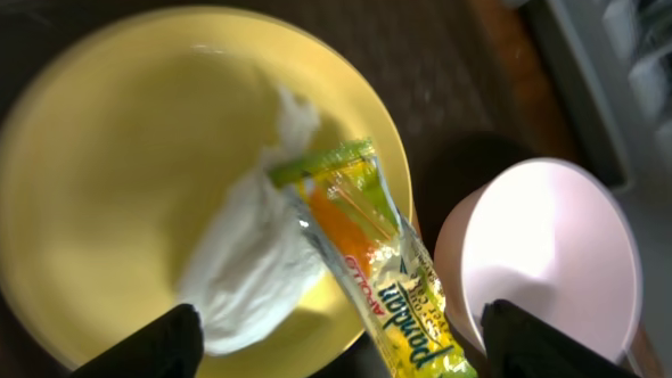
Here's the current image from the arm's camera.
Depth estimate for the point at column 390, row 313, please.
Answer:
17.0 cm
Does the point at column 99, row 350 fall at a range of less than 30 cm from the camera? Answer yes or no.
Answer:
yes
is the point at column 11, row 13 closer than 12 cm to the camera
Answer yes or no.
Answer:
no
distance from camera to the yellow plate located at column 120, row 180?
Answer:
18.0 cm
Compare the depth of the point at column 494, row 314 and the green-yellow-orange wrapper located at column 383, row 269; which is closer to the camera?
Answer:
the point at column 494, row 314
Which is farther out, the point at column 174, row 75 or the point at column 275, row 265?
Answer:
the point at column 174, row 75
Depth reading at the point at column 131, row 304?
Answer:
17.1 cm
